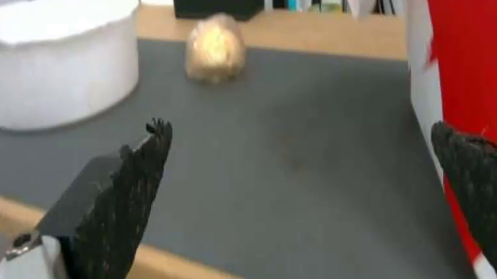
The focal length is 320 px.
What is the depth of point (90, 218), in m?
0.075
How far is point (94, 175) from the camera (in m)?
0.086
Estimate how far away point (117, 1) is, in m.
0.510
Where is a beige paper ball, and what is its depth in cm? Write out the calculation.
Position in the image: (216, 47)
Edge pixels: (186, 48), (245, 48)
Size in the image = 245 - 186 = 59 px
True size ≈ 8.8 cm
Depth = focal length × true size / size in the image = 320 × 8.8 / 59 = 47.7 cm
